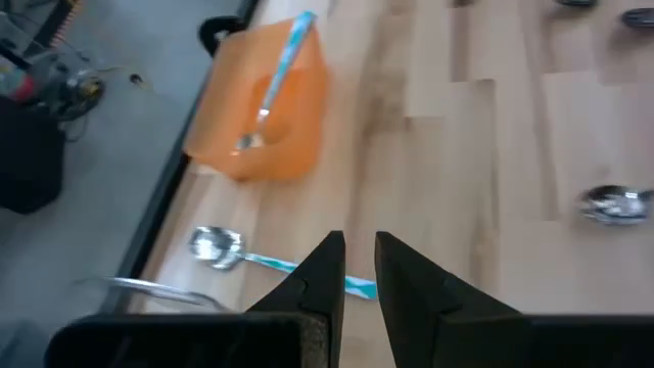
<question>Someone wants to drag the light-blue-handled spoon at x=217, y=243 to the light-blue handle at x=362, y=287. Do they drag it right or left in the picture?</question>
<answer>Right</answer>
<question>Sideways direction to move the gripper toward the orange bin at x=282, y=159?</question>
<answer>Left</answer>
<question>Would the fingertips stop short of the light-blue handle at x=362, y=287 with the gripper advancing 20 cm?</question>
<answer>No</answer>
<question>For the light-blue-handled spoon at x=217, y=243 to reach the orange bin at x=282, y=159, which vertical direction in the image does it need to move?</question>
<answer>Up</answer>
